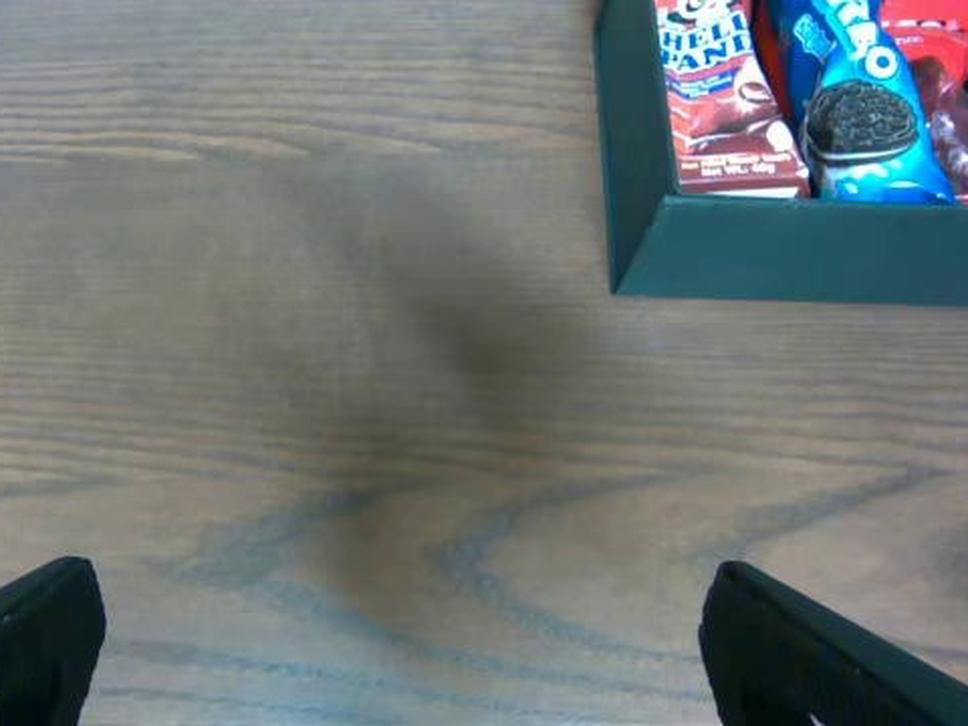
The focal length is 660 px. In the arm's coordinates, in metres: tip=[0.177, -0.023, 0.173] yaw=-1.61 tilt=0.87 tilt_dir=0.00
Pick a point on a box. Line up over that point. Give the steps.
Box: at (735, 249)
Spot straight below the gripper: (410, 630)
Offset right in the image ≈ 0.139 m
Offset up in the image ≈ 0.152 m
Image right, in the arm's axes = (cos(yaw), sin(yaw)) = (cos(-1.61), sin(-1.61)) = (-0.039, -0.999)
Image up, in the arm's axes = (-sin(yaw), cos(yaw)) = (0.999, -0.039)
Move = offset right × image right + offset up × image up = 0.139 × (-0.039, -0.999) + 0.152 × (0.999, -0.039) = (0.146, -0.145) m
New position = tip + move = (0.177, -0.023) + (0.146, -0.145) = (0.323, -0.168) m
Length of the move = √(0.146² + (-0.145)²) = 0.206 m
Lined up to begin with (within 0.02 m)? 0.206 ≥ 0.02, so no
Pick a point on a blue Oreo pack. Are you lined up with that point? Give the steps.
Blue Oreo pack: at (850, 83)
Spot straight below the gripper: (410, 630)
Offset right in the image ≈ 0.183 m
Offset up in the image ≈ 0.209 m
Image right, in the arm's axes = (cos(yaw), sin(yaw)) = (cos(-1.61), sin(-1.61)) = (-0.039, -0.999)
Image up, in the arm's axes = (-sin(yaw), cos(yaw)) = (0.999, -0.039)
Move = offset right × image right + offset up × image up = 0.183 × (-0.039, -0.999) + 0.209 × (0.999, -0.039) = (0.202, -0.191) m
New position = tip + move = (0.177, -0.023) + (0.202, -0.191) = (0.379, -0.214) m
Length of the move = √(0.202² + (-0.191)²) = 0.278 m
Lined up (within 0.02 m)? 0.278 ≥ 0.02, so no
